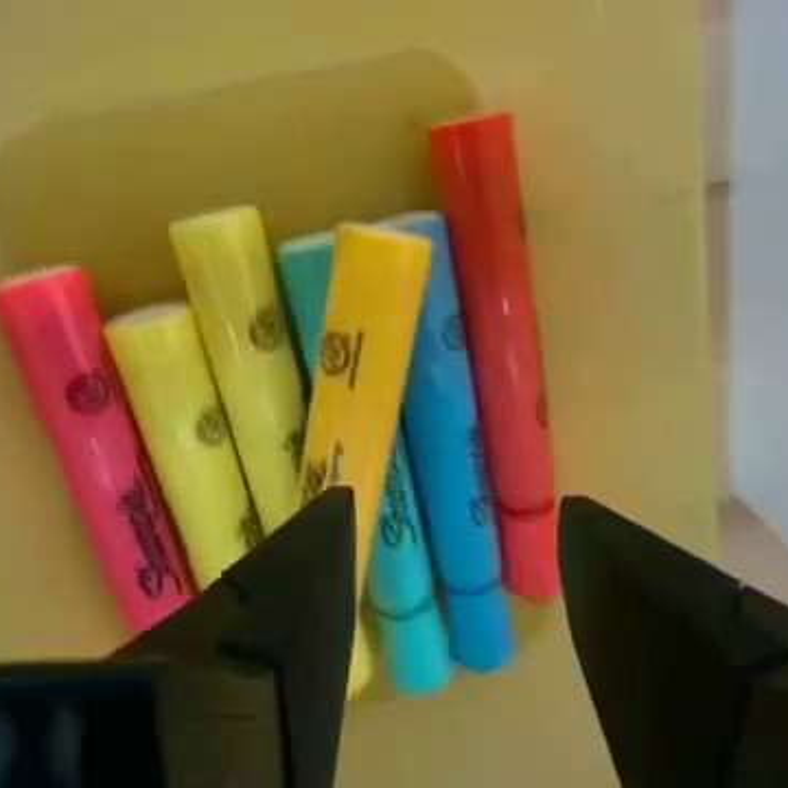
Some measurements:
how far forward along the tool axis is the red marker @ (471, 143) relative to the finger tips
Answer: 0.057 m
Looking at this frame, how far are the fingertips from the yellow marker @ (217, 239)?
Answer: 0.073 m
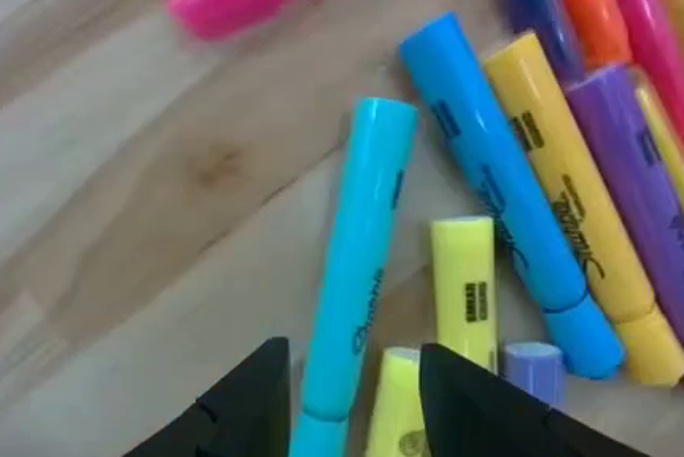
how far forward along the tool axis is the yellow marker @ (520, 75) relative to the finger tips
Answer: 0.059 m
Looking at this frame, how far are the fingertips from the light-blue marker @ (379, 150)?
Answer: 0.063 m
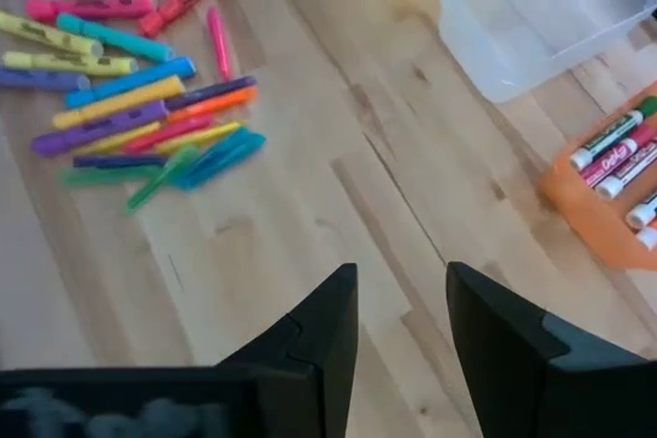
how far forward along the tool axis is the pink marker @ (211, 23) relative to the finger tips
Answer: 0.358 m
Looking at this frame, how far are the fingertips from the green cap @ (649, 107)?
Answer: 0.404 m
